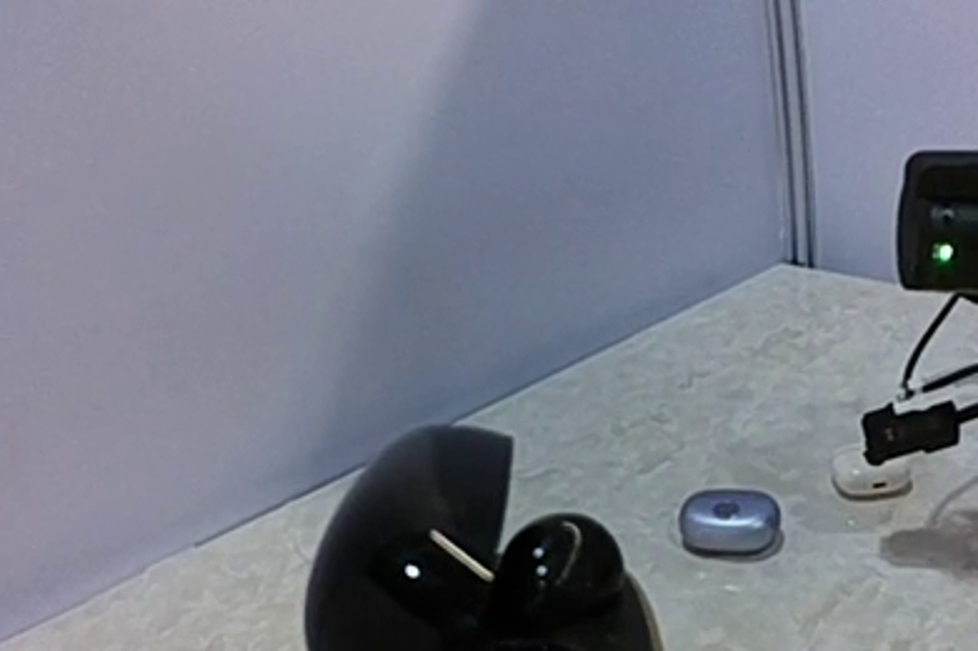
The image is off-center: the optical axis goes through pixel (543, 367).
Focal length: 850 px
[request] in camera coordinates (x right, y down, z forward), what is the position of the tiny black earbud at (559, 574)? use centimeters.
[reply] (0.1, 2.0, 8.2)
